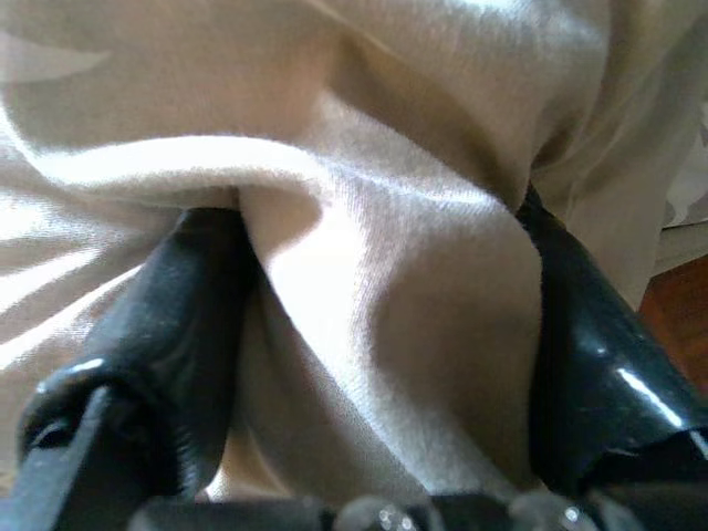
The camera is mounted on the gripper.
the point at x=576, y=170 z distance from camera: 9 centimetres
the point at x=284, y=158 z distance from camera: 6 centimetres
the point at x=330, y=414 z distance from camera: 6 centimetres
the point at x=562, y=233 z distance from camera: 6 centimetres
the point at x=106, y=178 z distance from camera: 6 centimetres
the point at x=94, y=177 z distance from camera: 6 centimetres
